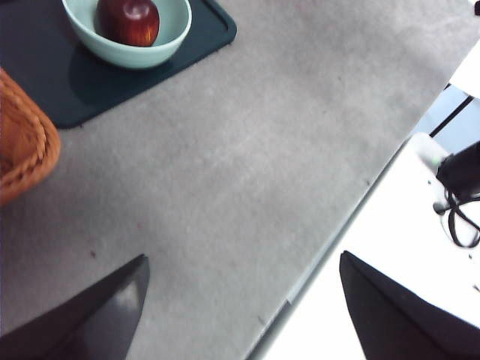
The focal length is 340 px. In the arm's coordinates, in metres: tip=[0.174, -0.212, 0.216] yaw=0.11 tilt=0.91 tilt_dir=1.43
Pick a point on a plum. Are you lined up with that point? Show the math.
Plum: pixel (128, 19)
Where the gripper would land if lowered vertically: (175, 324)
Error right in the image ≈ -0.081 m
Error up in the image ≈ 0.261 m
Image right, in the arm's axes = (cos(yaw), sin(yaw)) = (cos(0.11), sin(0.11)) = (0.994, 0.110)
Image up, in the arm's axes = (-sin(yaw), cos(yaw)) = (-0.110, 0.994)
Move = error right × image right + error up × image up = -0.081 × (0.994, 0.110) + 0.261 × (-0.110, 0.994) = (-0.109, 0.251) m
Goal = tip + move = (0.174, -0.212) + (-0.109, 0.251) = (0.065, 0.039) m
Distance to move = √((-0.109)² + 0.251²) = 0.274 m
Lined up (within 0.02 m)? 0.274 ≥ 0.02, so no
